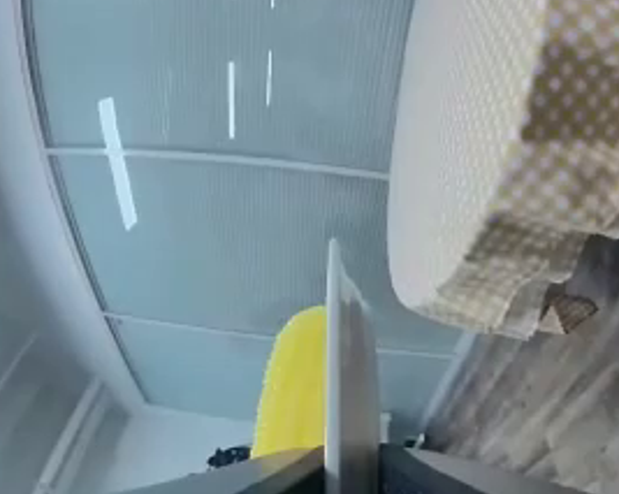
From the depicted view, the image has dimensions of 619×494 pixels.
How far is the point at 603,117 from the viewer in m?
0.251

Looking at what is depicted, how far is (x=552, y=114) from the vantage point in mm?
261

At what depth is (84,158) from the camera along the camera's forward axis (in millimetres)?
1540

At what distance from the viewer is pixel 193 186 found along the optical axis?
155.4 centimetres

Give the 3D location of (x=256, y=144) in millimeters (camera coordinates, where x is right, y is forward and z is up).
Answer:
(-220, 1416, 415)

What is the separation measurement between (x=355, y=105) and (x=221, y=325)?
1.431 metres

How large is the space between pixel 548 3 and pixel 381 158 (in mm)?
1163

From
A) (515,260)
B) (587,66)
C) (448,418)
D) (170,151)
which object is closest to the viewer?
(587,66)

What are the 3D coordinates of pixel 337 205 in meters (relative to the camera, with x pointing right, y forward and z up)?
(0.119, 1.515, 0.182)

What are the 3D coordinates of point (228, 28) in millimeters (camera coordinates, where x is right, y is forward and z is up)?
(-307, 1177, 788)

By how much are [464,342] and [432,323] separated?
0.830ft

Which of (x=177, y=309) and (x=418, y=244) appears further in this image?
(x=177, y=309)

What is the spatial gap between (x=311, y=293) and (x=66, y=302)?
1663 millimetres

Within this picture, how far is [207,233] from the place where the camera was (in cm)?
168.0

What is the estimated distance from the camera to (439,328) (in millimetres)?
1833

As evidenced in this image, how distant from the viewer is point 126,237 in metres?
1.764

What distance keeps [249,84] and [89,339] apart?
211.3 cm

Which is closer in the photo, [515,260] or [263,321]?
[515,260]

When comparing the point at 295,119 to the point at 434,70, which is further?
the point at 295,119

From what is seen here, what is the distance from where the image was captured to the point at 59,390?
277.4cm

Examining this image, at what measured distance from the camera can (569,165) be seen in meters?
0.271

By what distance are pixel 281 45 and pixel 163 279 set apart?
1.331 m

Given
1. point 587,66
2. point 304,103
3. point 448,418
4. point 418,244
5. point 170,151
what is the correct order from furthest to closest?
point 448,418 > point 170,151 > point 304,103 > point 418,244 > point 587,66
